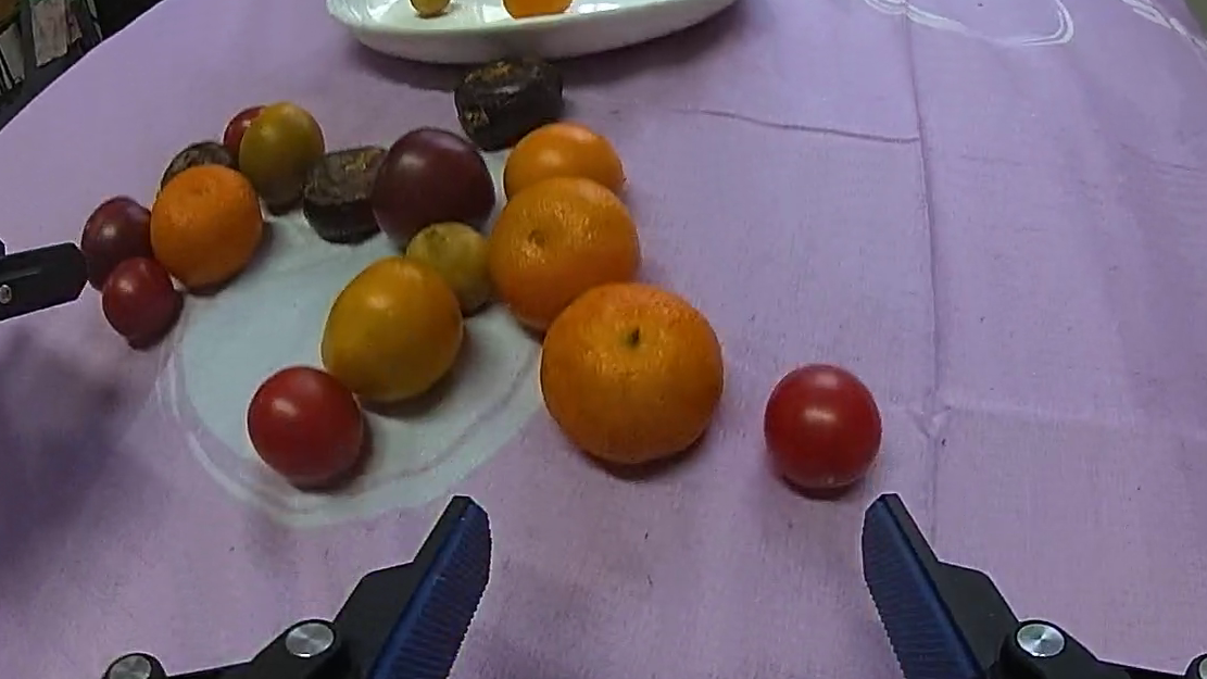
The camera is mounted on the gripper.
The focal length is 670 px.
Rotate the picture so its right edge becomes the top. Is the orange fruit @ (629, 356) now above or below the red tomato @ (822, 416)? Answer in JSON.
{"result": "below"}
In a selfie-style mirrored version of this photo, is the red tomato @ (822, 416) on the left side? Answer in JSON.
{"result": "yes"}
